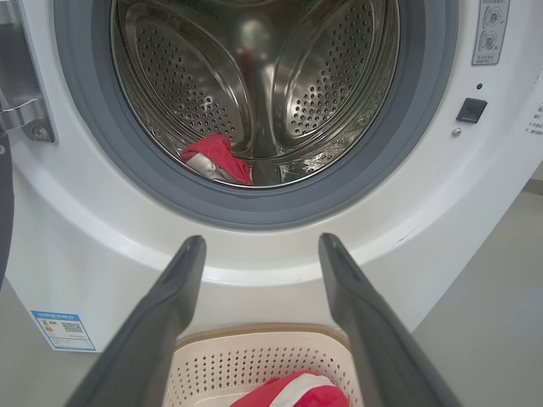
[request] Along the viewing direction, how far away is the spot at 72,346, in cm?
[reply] Close to 45.3 cm.
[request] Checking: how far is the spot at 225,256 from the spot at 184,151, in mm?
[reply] Close to 140 mm.
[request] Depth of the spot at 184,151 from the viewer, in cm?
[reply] Around 35.5 cm.
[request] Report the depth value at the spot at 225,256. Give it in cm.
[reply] I'd say 36.2 cm.
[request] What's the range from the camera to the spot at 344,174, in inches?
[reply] Its depth is about 12.6 in.
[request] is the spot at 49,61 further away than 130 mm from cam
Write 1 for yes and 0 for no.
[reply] 1
